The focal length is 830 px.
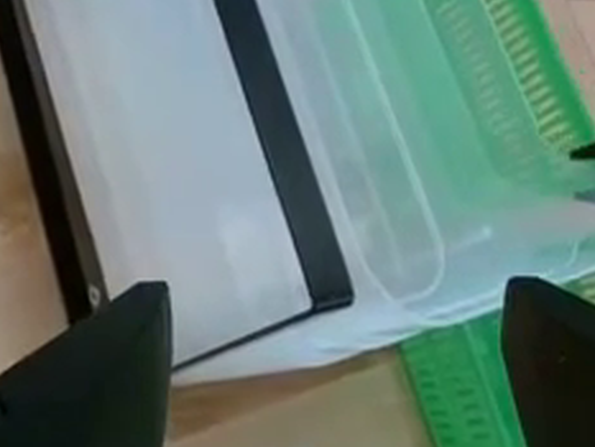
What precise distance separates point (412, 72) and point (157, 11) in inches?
5.54

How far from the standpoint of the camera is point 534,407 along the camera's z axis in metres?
0.098

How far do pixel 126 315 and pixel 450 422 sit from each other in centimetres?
34.3

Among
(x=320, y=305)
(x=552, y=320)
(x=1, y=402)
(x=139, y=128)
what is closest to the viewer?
(x=1, y=402)

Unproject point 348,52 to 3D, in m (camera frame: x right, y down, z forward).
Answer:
(0.021, -0.072, 0.343)

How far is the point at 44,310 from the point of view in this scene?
32.2 centimetres

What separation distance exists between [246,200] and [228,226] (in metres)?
0.012

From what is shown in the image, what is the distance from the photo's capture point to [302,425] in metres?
0.380

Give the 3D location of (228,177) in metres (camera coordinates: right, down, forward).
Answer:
(-0.018, -0.012, 0.208)

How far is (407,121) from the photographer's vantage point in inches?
13.35

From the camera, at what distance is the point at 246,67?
7.49 inches

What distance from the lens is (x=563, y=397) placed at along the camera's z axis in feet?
0.297

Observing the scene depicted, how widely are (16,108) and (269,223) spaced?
0.623 feet

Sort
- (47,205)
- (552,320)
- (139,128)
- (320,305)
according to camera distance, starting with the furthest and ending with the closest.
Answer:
(47,205)
(139,128)
(320,305)
(552,320)

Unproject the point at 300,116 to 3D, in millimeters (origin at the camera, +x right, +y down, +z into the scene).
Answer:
(0, -25, 189)

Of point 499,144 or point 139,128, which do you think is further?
point 499,144

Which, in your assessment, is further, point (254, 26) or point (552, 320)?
point (254, 26)

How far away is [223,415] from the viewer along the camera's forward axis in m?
0.356

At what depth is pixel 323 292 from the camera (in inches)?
7.11

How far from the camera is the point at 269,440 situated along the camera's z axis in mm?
366

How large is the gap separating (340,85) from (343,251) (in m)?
0.169

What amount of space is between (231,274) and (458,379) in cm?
22.2

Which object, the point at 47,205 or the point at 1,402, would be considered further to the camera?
the point at 47,205
